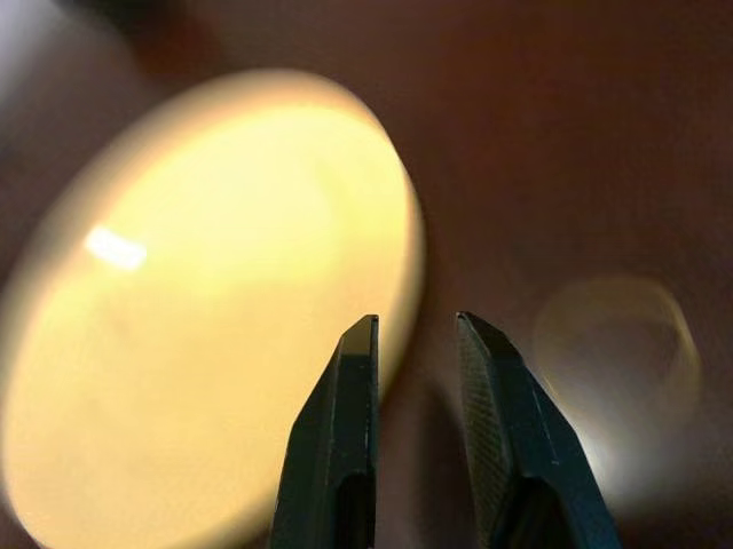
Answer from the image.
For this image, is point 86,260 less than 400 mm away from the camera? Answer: yes
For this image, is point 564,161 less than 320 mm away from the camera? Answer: yes
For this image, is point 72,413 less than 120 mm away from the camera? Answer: no
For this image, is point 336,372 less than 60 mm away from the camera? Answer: no
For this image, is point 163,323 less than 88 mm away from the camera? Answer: no
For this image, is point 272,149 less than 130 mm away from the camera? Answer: no
